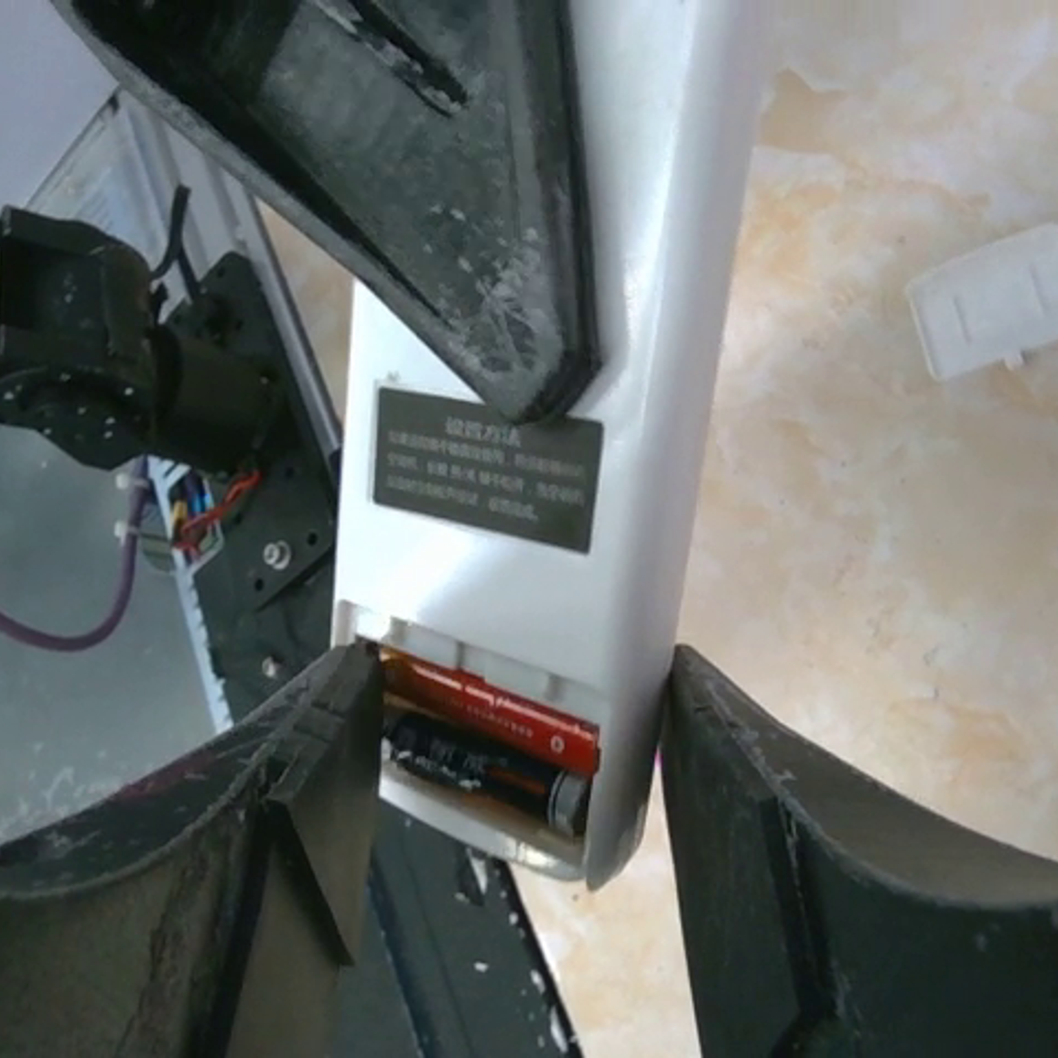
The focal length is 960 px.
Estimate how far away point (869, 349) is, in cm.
32.4
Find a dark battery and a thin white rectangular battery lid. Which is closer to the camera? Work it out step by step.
Dark battery: pixel (446, 754), depth: about 14.0 cm
Thin white rectangular battery lid: pixel (997, 303), depth: about 30.1 cm
Compare the depths: 14.0 < 30.1
Closer: dark battery
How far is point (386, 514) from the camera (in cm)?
13.6
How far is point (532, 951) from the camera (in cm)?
35.8
